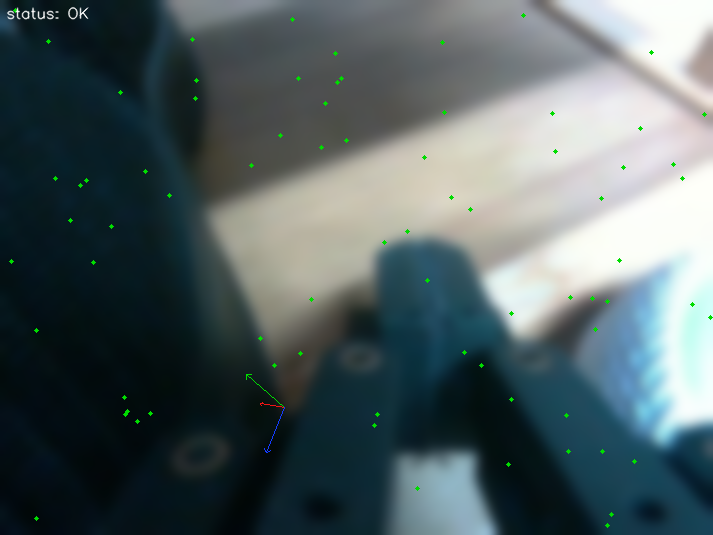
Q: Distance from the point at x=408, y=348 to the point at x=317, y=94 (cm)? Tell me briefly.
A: Roughly 11.9 cm.
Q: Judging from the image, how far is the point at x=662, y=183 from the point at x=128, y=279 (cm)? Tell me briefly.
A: Somewhere around 14.5 cm.
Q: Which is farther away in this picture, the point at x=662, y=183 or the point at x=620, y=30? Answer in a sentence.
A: The point at x=620, y=30 sits farther back.
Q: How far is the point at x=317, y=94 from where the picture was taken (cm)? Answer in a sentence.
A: I'd say 16.8 cm.
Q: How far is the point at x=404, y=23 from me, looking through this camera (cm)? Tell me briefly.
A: Depth: 19.2 cm.
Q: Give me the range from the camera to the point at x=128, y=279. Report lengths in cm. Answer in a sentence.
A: I'd estimate 7.6 cm.
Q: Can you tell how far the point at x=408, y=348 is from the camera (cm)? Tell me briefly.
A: Around 7.6 cm.
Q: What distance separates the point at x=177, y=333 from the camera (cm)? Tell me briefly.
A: About 8.1 cm.
